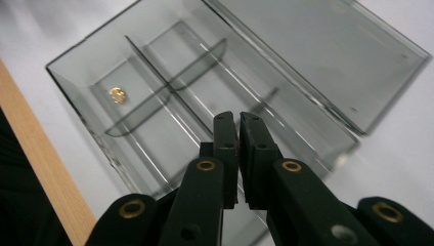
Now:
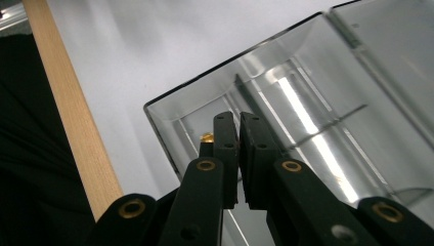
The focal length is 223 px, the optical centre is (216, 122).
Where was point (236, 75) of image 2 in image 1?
[128, 37]
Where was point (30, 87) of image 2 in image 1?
out of view
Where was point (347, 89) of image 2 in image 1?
[226, 36]
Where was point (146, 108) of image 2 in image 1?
[48, 68]
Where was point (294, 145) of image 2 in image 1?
[188, 85]
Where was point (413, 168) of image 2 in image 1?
[280, 84]
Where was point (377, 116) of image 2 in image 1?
[250, 51]
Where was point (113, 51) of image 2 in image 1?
[35, 43]
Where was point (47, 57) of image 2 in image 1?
out of view
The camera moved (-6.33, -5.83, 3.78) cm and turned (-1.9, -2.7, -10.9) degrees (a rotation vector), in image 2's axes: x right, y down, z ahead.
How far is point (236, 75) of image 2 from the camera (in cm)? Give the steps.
Match in image 1: (128, 37)
Lens distortion: small
Corrected for the turn = (128, 37) rotated by (1.9, 2.7, 10.9) degrees = (157, 16)
Shift in x = 157 - 236 = -79 px
Pixels from centre = 157 - 216 = -59 px
Depth = (focal length * move right - pixels from centre * move ahead) / shift = (223 * (-6.33) - (-59) * 3.78) / (-79) = (-1411.59 - (-223.02)) / (-79) = -1188.57 / (-79) = 15.0 cm
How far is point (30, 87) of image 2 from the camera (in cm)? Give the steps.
Match in image 1: out of view, so can't triangulate
Depth ≈ 23.8 cm
